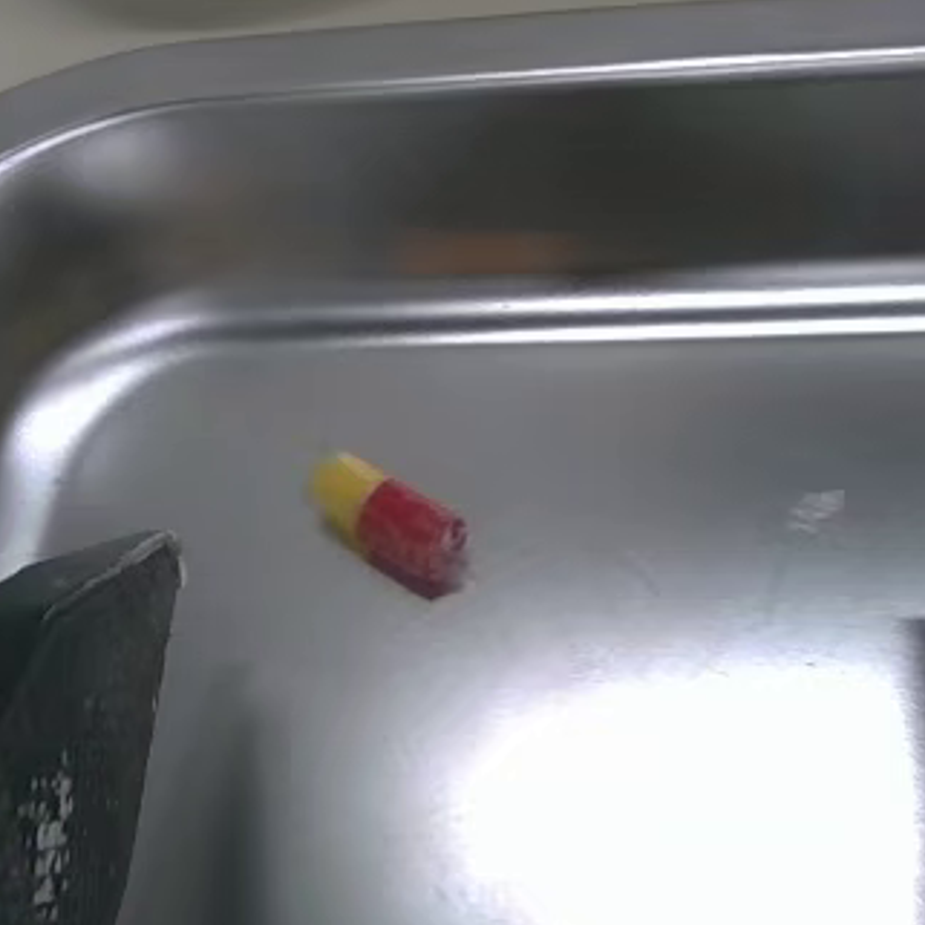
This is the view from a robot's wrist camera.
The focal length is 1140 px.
Measured end to end, the lone red-yellow capsule is approximately 1.9cm.
